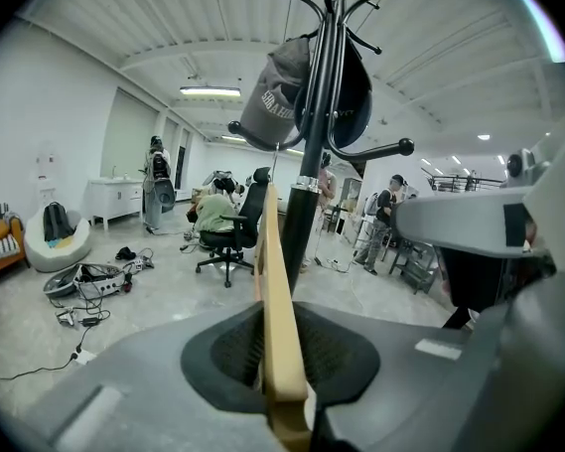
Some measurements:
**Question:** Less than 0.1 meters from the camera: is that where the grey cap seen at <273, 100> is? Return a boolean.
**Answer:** false

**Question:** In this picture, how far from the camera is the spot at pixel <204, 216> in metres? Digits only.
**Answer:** 1.48

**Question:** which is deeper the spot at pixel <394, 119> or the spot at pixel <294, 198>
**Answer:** spot at pixel <394, 119>

